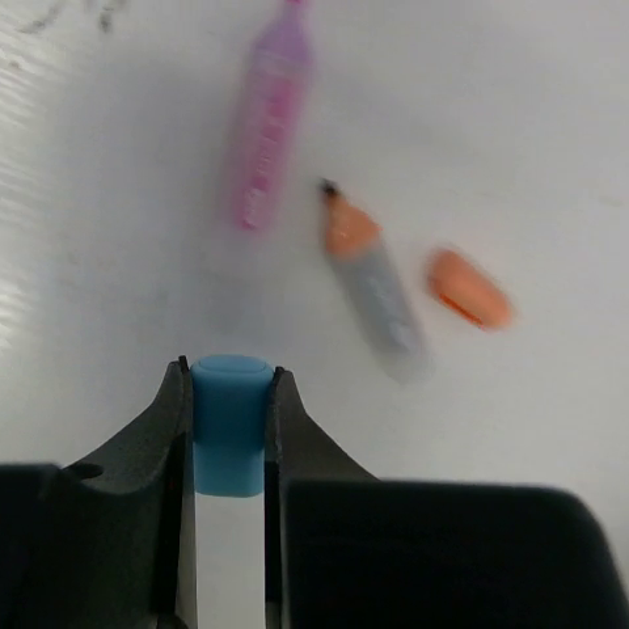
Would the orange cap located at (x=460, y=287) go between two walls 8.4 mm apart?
no
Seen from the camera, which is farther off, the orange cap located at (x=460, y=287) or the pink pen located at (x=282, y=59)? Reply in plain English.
Ranking the orange cap located at (x=460, y=287) and the pink pen located at (x=282, y=59) by depth, the farther comes out as the orange cap.
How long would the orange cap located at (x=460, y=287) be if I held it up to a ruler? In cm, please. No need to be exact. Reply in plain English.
The actual length of the orange cap located at (x=460, y=287) is close to 4 cm.
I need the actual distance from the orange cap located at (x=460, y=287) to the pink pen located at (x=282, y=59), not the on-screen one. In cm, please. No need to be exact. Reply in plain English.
Taking depth into account, the orange cap located at (x=460, y=287) and the pink pen located at (x=282, y=59) are 12 cm apart.
